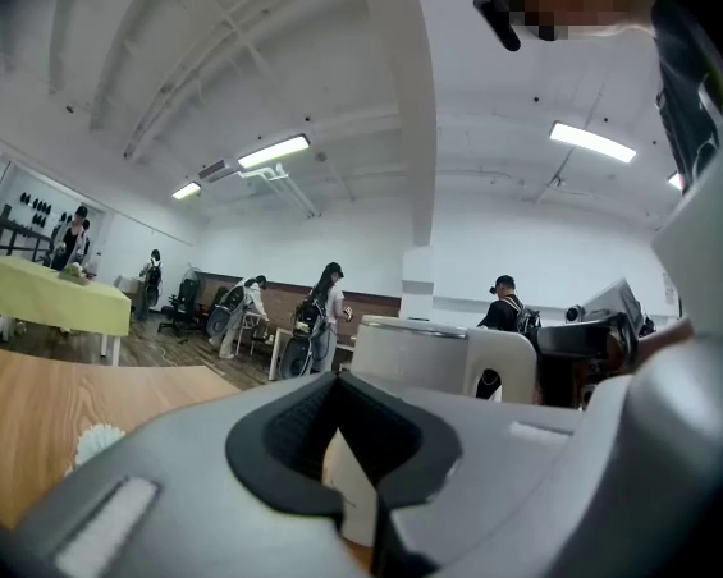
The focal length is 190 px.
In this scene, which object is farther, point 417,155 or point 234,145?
point 234,145

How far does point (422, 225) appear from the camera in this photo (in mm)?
2198

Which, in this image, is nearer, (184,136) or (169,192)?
(184,136)

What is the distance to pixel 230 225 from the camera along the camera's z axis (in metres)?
4.39

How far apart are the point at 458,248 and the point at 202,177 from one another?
4550 millimetres

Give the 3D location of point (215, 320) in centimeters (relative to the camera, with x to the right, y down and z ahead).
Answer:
(-237.4, 54.6, 264.2)

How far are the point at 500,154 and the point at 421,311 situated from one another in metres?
2.56

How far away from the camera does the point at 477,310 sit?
266.3 cm

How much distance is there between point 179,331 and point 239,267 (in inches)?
77.97

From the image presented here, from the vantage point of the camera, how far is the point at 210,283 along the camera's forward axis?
13.701ft

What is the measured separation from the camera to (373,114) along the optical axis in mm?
1968

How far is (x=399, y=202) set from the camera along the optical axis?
130.12 inches

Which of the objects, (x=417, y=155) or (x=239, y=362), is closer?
(x=417, y=155)

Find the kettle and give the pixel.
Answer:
(413, 353)

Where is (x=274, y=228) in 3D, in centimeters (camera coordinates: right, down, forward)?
(-193.6, -136.5, 392.4)

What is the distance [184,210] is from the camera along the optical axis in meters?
3.99

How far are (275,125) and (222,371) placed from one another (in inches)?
146.47

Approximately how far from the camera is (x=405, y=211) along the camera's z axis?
10.681ft
